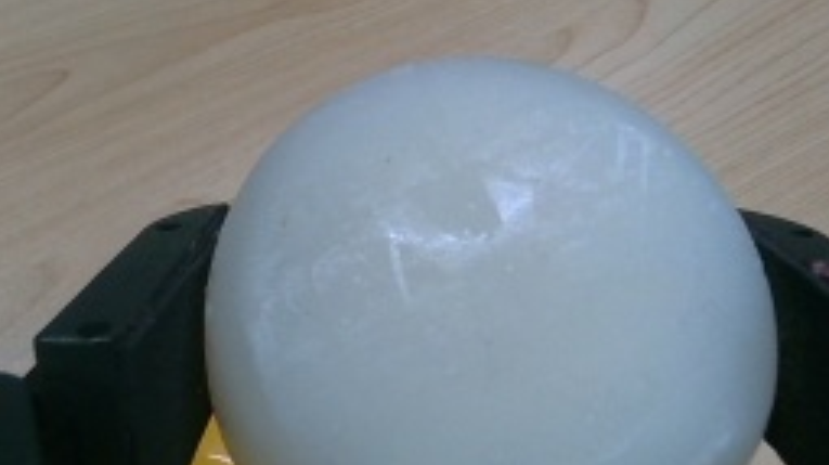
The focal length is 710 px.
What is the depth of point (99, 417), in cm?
6.6
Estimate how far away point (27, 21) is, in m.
0.225
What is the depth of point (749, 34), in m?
0.246
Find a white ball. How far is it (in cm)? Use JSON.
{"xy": [492, 333], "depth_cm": 7.2}
